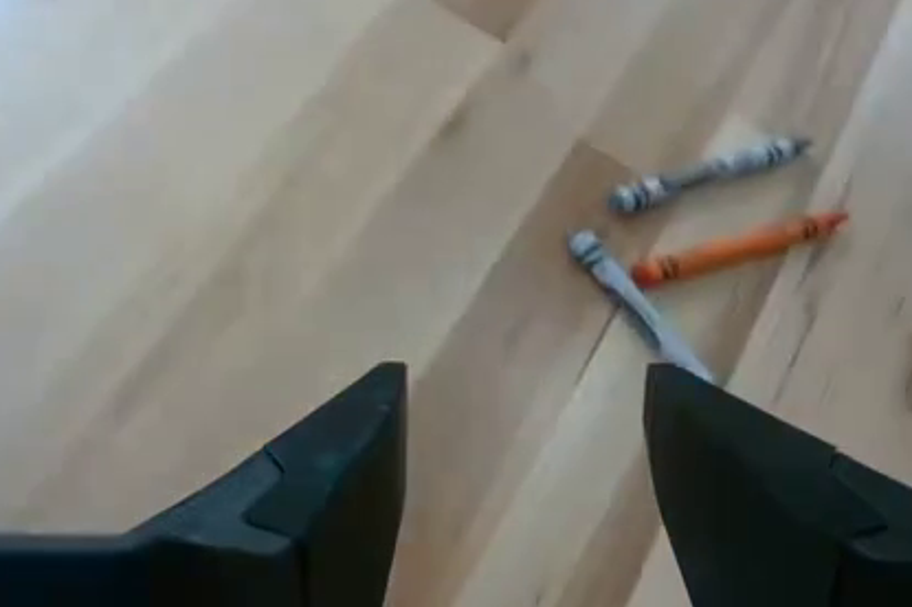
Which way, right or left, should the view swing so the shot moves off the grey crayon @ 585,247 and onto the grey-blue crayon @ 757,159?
right
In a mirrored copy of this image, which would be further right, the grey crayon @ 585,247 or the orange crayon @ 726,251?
the grey crayon
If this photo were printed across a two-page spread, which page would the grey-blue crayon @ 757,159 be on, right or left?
right
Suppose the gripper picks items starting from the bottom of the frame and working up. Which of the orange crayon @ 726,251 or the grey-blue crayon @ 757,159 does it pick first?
the orange crayon
